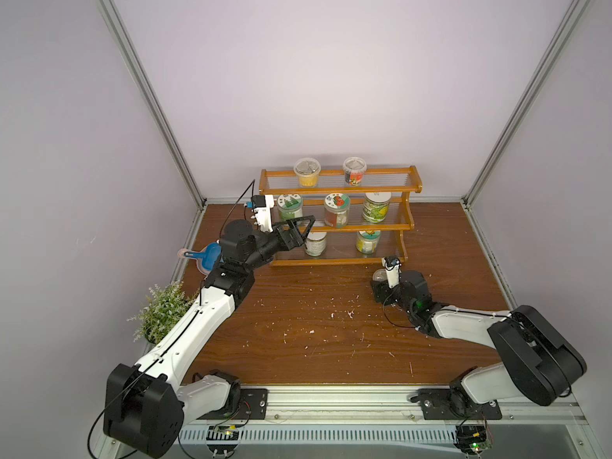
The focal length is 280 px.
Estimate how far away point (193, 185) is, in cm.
118.5
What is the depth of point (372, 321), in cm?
89.6
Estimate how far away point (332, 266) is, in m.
1.020
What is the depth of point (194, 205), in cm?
126.4
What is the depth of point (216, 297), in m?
0.535
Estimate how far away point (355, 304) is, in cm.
93.2
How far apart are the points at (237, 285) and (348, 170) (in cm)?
46.2
